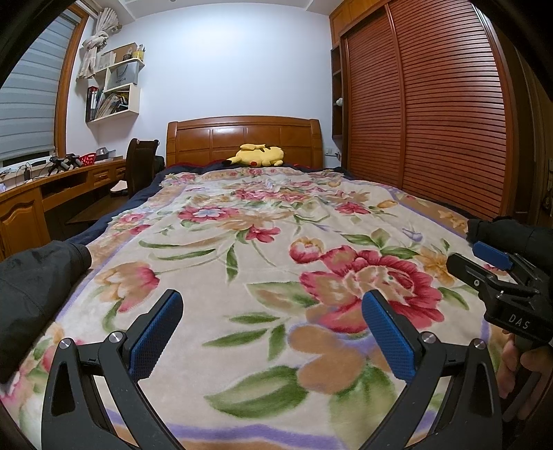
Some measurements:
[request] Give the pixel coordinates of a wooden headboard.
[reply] 244,138
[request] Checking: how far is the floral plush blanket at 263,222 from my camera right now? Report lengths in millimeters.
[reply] 649 millimeters
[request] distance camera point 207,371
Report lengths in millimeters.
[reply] 199 millimeters
